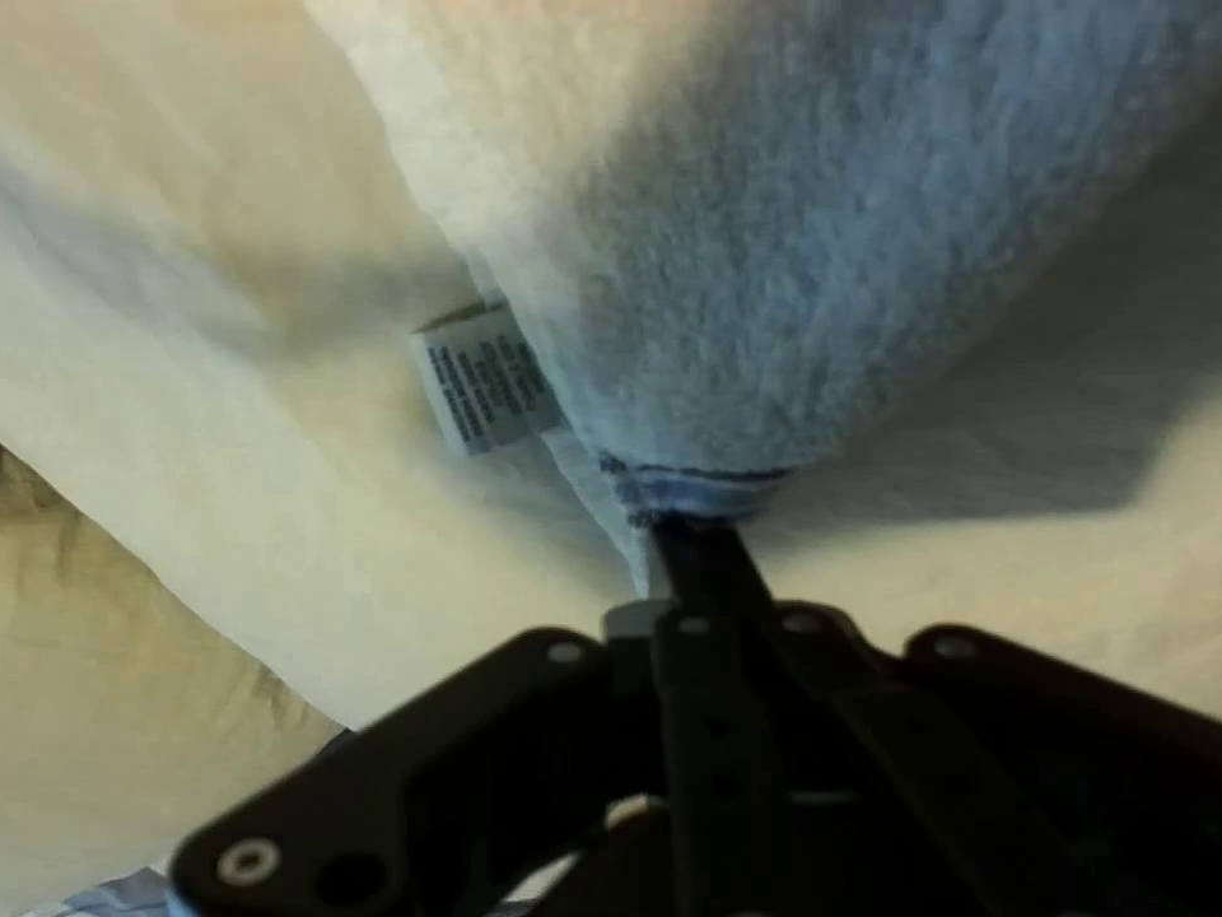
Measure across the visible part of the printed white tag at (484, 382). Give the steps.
True size ≈ 2.6 cm
Opposite edges: (453, 312), (512, 445)
Apparent size = √((512 − 453)² + (445 − 312)²) = 145 px
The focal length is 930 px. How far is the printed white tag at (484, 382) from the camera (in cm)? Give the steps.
Depth = focal length × true size / apparent size = 930 × 2.6 / 145 = 16.7 cm
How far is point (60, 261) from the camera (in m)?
0.185
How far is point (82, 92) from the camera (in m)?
0.153
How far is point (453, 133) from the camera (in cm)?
12.8
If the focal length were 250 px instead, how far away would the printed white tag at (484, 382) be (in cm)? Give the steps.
Depth = focal length × true size / apparent size = 250 × 2.6 / 145 = 4.5 cm
